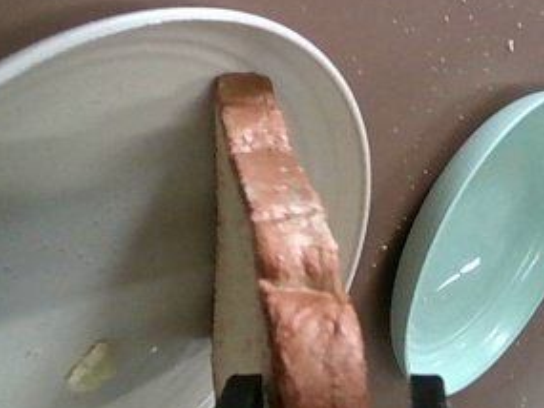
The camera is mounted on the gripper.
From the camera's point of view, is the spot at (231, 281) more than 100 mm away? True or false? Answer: True
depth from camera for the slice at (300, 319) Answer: About 159 mm
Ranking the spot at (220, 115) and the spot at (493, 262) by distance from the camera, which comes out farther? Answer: The spot at (493, 262)
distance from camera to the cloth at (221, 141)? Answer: No cloth in view, so I can't say.
